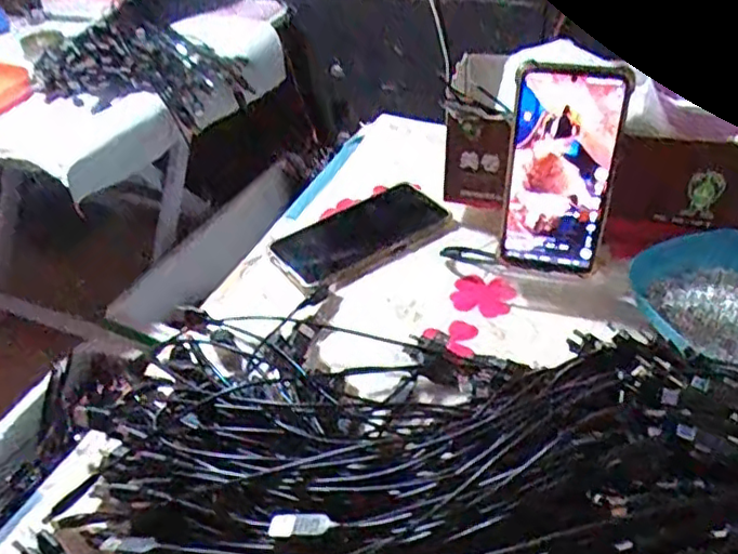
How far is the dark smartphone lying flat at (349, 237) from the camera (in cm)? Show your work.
Edges: (284, 274), (438, 203)
Actual size parallel to the image plane ≈ 15.6 cm
Size in the image = √((438 - 284)² + (274 - 203)²) = 170 px
Focal length ≈ 690 px
Distance from the camera = focal length · actual size / size in the image = 690 · 15.6 / 170 = 63.3 cm
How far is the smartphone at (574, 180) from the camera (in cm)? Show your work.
Edges: (577, 64), (555, 271)
Actual size parallel to the image plane ≈ 15.6 cm
Size in the image = √((577 - 555)² + (271 - 64)²) = 208 px
Distance from the camera = focal length · actual size / size in the image = 690 · 15.6 / 208 = 51.8 cm
